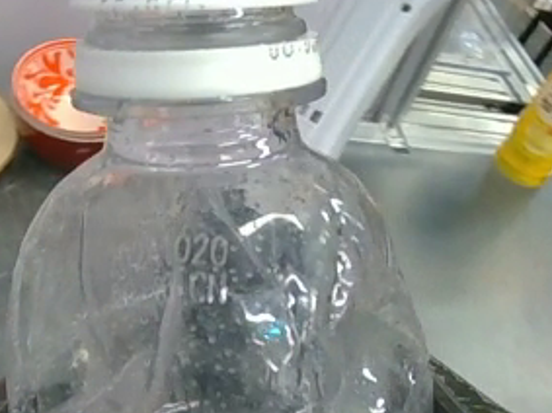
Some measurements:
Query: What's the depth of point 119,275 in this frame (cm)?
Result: Roughly 8.9 centimeters from the viewpoint.
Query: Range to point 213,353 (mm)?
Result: Around 85 millimeters.
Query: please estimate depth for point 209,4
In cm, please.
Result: About 8.1 centimeters from the camera.
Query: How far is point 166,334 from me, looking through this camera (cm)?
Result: Roughly 8.6 centimeters from the viewpoint.
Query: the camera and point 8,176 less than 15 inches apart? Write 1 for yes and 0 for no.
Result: 0
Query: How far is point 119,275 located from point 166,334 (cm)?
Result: approx 0.9 centimeters
